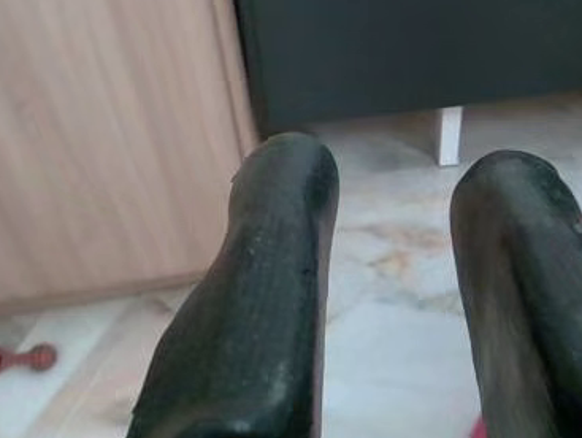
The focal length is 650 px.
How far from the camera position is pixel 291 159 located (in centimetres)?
9.8

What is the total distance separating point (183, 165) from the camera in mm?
857

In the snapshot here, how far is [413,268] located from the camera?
3.546 ft

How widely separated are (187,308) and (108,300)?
1.070 metres

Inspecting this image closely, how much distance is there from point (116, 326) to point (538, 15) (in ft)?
2.649

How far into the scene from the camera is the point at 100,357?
1.025 metres

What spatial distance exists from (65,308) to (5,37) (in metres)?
0.518

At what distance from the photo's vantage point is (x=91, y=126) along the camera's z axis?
80.1 cm

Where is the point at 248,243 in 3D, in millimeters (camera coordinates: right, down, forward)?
(-5, 3, 74)

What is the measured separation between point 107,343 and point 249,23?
533 millimetres

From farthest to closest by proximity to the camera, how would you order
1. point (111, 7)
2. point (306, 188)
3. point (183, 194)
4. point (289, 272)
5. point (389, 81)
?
point (389, 81) > point (183, 194) > point (111, 7) > point (306, 188) > point (289, 272)

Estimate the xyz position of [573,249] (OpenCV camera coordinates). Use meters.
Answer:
(0.032, 0.004, 0.072)

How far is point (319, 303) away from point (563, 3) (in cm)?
98.8

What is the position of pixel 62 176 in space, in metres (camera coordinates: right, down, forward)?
(-0.290, -0.056, 0.852)

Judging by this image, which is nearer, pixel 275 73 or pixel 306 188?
pixel 306 188

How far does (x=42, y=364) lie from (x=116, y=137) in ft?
1.301

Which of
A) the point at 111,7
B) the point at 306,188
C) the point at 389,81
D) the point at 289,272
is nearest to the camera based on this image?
the point at 289,272

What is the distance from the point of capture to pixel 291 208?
0.083 meters

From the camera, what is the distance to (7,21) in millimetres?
694

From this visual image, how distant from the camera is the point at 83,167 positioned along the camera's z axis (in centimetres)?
84.4

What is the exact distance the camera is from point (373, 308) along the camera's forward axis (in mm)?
1035

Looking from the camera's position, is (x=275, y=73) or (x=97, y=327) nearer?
(x=275, y=73)

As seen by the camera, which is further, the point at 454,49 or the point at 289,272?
the point at 454,49
